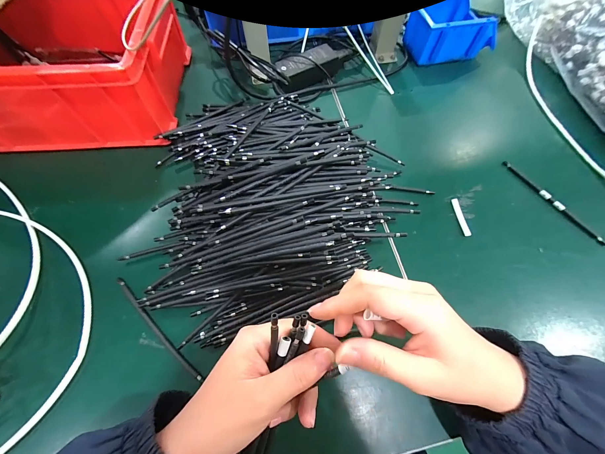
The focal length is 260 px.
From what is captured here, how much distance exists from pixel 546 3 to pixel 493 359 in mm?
681

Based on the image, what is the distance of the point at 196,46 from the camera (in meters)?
0.523

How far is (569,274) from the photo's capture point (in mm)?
319

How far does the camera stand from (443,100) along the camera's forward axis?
45.4 centimetres

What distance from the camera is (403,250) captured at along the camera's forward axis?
13.19 inches

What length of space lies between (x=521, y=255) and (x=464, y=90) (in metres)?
0.316

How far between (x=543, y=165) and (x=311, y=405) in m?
0.496

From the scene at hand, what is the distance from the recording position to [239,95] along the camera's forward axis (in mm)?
452

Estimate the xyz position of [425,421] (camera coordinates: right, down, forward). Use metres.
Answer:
(0.122, 0.194, 0.258)

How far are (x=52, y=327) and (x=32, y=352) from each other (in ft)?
0.084

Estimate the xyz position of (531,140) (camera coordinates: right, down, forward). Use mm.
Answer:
(379, -143, 428)

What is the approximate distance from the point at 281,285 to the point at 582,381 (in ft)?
0.815

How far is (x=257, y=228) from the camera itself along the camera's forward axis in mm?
276

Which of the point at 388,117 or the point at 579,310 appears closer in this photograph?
the point at 579,310

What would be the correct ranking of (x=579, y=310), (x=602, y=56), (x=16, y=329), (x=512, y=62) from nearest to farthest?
(x=16, y=329) → (x=579, y=310) → (x=602, y=56) → (x=512, y=62)

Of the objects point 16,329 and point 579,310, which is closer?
point 16,329

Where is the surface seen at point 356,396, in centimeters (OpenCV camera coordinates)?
(5.7, 18.1, 27.6)

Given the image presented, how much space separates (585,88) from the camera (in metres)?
0.441

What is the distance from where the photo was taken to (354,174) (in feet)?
0.980

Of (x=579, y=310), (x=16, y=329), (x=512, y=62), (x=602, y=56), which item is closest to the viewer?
(x=16, y=329)

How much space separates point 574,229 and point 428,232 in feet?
0.645

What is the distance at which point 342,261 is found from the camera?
292 millimetres
